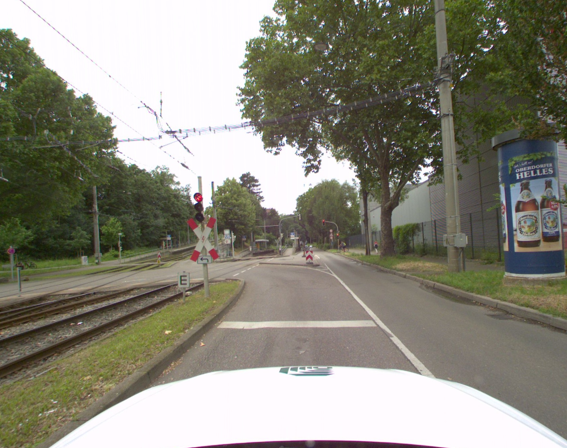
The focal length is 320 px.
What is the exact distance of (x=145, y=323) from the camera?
6667 mm

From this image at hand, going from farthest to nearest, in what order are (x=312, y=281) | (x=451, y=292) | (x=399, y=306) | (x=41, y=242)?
(x=41, y=242) → (x=312, y=281) → (x=451, y=292) → (x=399, y=306)

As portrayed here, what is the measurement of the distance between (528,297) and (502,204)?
3.11 m

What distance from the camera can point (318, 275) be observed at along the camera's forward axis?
52.5ft

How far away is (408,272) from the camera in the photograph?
1521 centimetres

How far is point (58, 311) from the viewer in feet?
33.5

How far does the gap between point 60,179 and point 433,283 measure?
31281 millimetres

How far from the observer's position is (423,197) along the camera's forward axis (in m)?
33.3

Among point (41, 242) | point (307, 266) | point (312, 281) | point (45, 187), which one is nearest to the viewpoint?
point (312, 281)

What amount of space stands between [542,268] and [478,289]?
162 cm

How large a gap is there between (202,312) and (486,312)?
615cm

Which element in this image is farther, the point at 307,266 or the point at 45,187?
the point at 45,187

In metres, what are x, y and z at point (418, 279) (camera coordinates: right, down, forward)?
(5.40, 2.16, 12.46)

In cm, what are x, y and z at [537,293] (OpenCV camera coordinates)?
(600, 160, 723)

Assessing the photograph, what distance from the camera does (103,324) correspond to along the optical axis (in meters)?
7.10

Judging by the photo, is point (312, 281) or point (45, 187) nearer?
point (312, 281)

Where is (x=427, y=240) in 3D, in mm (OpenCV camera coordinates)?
(11155, 1258, 24328)

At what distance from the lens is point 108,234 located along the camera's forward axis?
56.8 meters

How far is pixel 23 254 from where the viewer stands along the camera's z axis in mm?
51916

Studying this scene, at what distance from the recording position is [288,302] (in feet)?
27.7

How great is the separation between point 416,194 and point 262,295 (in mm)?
30546

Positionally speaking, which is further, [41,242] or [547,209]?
[41,242]

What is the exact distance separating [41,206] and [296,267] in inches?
1008
